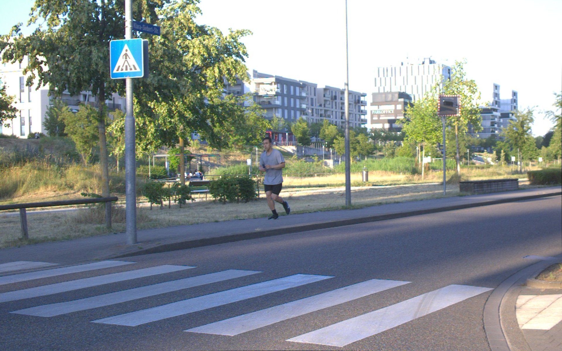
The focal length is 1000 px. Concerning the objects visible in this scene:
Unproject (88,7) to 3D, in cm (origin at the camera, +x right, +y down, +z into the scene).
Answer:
(-371, -317, 1952)

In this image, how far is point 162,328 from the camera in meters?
8.90

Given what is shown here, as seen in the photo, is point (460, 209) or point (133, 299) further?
point (460, 209)

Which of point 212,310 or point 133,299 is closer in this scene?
point 212,310

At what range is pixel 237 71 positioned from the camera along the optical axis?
104ft

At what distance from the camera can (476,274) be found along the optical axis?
12843mm

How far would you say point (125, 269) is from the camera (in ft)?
43.1

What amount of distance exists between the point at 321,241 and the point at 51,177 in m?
28.2

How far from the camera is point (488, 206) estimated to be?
1143 inches

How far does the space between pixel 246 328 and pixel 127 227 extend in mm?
10279

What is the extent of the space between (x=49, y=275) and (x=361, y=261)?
4422mm

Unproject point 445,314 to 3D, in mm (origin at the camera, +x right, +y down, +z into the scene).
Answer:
(1620, 1378, 9778)

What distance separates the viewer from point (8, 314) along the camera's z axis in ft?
32.0

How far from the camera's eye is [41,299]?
417 inches

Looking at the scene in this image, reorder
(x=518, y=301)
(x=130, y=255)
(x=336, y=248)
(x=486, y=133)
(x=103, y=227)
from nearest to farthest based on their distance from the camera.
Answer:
(x=518, y=301)
(x=130, y=255)
(x=336, y=248)
(x=103, y=227)
(x=486, y=133)

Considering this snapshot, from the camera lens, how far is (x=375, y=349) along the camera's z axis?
8020 millimetres

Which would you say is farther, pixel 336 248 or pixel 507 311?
pixel 336 248

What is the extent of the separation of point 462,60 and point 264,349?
1701 inches

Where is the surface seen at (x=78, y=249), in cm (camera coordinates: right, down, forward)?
(-307, 118, 1538)

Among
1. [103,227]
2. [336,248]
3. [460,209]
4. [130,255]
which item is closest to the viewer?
[130,255]

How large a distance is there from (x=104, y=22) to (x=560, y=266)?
10.8 metres

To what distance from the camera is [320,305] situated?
10.2 metres

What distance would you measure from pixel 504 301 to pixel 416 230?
30.6 feet
